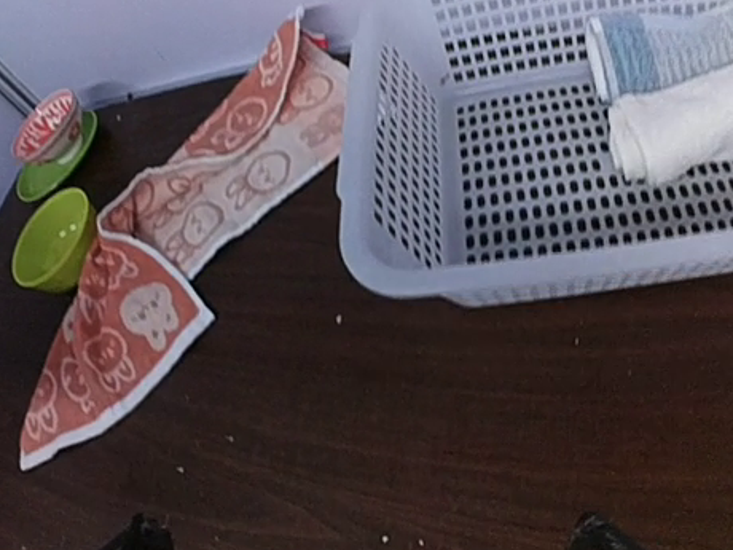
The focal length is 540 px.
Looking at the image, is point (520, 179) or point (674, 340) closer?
point (674, 340)

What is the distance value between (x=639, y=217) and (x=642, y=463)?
158 mm

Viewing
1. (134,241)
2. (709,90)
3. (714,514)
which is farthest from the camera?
(134,241)

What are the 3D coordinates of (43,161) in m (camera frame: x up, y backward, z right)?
(0.139, -0.580, -0.401)

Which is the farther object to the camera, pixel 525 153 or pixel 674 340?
pixel 525 153

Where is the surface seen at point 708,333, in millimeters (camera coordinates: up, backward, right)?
(-36, -278, 204)

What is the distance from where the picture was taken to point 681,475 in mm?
248

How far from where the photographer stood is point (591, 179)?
0.345m

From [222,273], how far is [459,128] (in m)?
0.223

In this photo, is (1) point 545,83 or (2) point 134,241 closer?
(1) point 545,83

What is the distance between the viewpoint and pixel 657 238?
1.039 feet

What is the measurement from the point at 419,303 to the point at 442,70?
19.0cm

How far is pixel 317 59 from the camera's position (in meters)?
0.509

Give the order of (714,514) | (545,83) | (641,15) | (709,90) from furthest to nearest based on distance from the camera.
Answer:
(545,83), (641,15), (709,90), (714,514)

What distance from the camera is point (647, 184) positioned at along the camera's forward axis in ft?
1.078

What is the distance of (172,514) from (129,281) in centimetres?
20.7

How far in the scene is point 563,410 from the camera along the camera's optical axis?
0.292m

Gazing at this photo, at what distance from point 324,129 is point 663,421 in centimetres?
35.6

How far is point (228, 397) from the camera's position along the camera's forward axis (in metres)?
0.373

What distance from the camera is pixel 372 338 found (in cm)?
35.8

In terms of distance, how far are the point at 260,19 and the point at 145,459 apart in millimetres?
450

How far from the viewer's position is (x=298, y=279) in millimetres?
403

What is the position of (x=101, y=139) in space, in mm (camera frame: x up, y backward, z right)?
(173, -625, -342)
